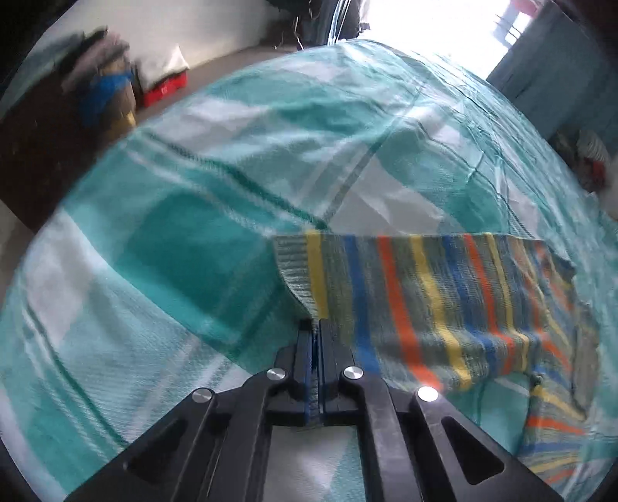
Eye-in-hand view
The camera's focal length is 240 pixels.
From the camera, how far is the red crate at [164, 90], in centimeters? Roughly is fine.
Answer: 81 centimeters
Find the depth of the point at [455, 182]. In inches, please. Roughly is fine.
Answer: 7 inches
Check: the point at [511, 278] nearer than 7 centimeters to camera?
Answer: No
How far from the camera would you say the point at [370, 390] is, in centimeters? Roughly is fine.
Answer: 7 centimeters
